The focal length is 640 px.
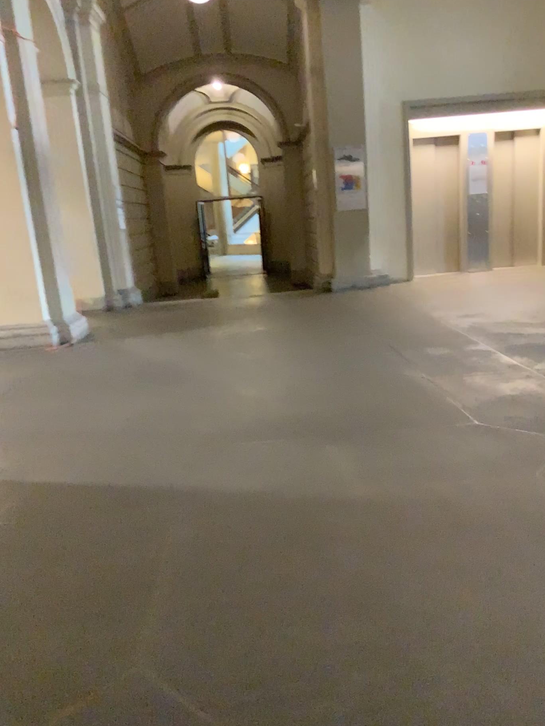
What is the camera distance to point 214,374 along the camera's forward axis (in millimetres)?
4954

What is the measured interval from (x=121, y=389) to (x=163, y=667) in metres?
3.15

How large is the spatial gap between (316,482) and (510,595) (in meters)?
1.12

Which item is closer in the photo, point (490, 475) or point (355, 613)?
point (355, 613)

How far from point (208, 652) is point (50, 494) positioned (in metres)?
1.51

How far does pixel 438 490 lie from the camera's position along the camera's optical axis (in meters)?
2.73

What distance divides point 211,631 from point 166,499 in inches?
40.4

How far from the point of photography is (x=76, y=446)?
3.67m

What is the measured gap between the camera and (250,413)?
157 inches

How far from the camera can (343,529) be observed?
2.48m

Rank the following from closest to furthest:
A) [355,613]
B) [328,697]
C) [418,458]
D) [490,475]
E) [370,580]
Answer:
[328,697] → [355,613] → [370,580] → [490,475] → [418,458]

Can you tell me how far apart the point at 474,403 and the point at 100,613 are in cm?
257

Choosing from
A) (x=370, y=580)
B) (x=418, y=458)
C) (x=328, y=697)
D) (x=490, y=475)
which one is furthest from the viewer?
(x=418, y=458)

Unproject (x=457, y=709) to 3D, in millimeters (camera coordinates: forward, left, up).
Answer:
(1564, -455, -854)

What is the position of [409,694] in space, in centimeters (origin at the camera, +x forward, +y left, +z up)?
(162, -35, -85)

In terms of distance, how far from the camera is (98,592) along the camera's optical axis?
217 cm

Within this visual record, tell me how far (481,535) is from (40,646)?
1539 mm

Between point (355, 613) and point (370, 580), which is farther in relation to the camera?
point (370, 580)

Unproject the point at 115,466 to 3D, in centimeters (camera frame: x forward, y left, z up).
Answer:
(331, 82, -54)

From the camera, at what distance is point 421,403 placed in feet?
12.8

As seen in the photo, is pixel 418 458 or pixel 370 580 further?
pixel 418 458

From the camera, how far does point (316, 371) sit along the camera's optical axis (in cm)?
482

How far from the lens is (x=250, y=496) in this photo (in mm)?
2857
